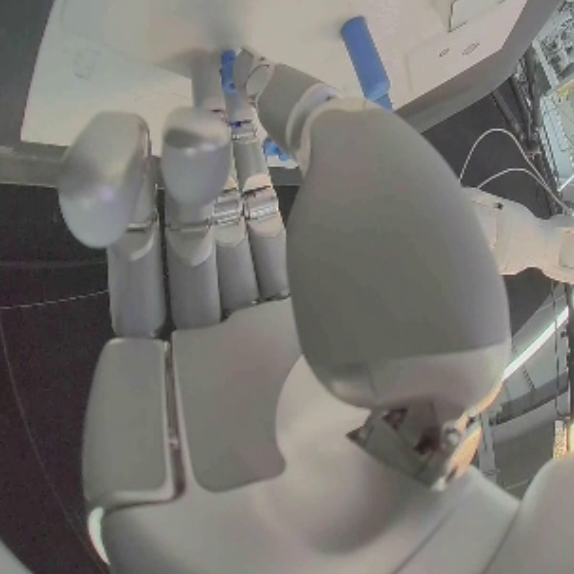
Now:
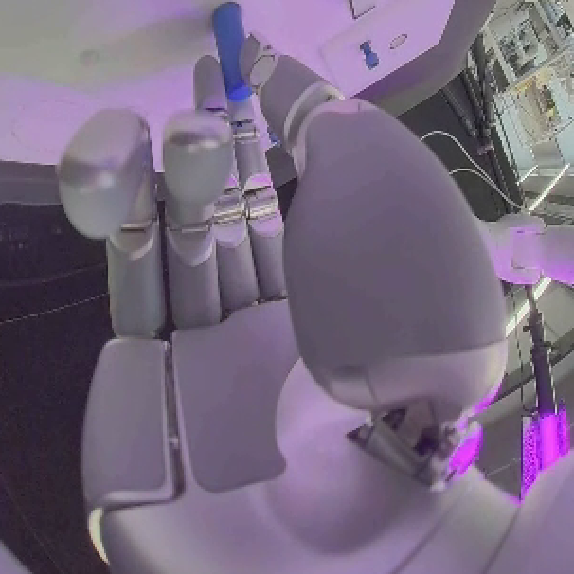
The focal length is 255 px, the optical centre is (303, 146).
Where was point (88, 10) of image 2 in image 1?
[231, 4]
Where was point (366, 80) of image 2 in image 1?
[436, 81]
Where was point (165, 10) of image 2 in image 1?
[300, 12]
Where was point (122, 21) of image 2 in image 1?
[259, 18]
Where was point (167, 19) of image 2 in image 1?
[299, 21]
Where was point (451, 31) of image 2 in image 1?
[512, 39]
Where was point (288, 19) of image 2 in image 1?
[392, 28]
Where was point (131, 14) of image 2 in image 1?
[270, 12]
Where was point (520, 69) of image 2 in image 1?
[561, 72]
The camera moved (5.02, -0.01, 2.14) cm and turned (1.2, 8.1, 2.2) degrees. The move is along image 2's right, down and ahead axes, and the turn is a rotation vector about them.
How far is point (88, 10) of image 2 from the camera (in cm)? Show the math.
Same point in image 1: (231, 4)
Lens distortion: too large to triangulate
Depth by eye: about 9.1 cm
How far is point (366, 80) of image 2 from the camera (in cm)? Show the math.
Same point in image 1: (436, 81)
Lens distortion: too large to triangulate
Depth by eye: about 33.9 cm
